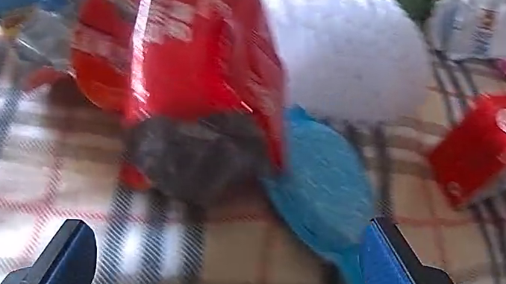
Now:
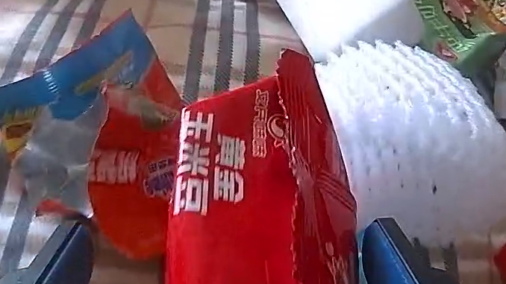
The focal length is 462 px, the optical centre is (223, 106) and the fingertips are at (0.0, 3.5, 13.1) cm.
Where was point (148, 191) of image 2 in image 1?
[118, 67]
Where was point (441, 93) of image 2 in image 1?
out of view
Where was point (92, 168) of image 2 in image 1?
[74, 39]
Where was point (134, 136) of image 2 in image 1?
[109, 22]
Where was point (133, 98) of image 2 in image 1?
out of view
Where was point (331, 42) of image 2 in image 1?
out of view
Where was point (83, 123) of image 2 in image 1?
[67, 19]
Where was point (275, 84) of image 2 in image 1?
out of view
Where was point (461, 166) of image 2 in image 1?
[382, 59]
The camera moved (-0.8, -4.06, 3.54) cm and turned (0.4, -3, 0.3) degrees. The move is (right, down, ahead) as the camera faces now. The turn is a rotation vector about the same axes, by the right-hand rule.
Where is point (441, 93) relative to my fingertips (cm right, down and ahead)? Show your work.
Match in image 1: out of view, so can't triangulate
Depth by eye ≈ 14.0 cm
Right of the camera ≈ 7.2 cm
Down from the camera ≈ -0.4 cm
Offset = (right, down, depth) - fingertips = (7.2, -0.4, 14.0) - (0.0, 3.5, 13.1) = (7.2, -3.9, 0.9) cm
Would closing now pinch that exact spot? no
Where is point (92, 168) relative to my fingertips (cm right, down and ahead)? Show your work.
Match in image 1: (74, 39)
Lens distortion: small
With the camera's turn undone = (74, 39) rotated by (-0.4, 3, -0.3) degrees = (100, 44)
Disparity in y = 44 - 168 = -124 px
Pixels from centre = 44 - 106 = -62 px
Depth = (focal length · move down - pixels from centre · move ahead) / disparity = (462 · (-4.06) - (-62) · 3.54) / (-124) = (-1875.72 - (-219.48)) / (-124) = -1656.24 / (-124) = 13.4 cm
Right of the camera = (x - centre x) · depth / focal length = (92 - 223) · 13.4 / 462 = -3.8 cm
Down from the camera = (y - centre y) · depth / focal length = (168 - 106) · 13.4 / 462 = 1.8 cm
Offset = (right, down, depth) - fingertips = (-3.8, 1.8, 13.4) - (0.0, 3.5, 13.1) = (-3.8, -1.7, 0.3) cm
Would closing now pinch that exact spot? maybe
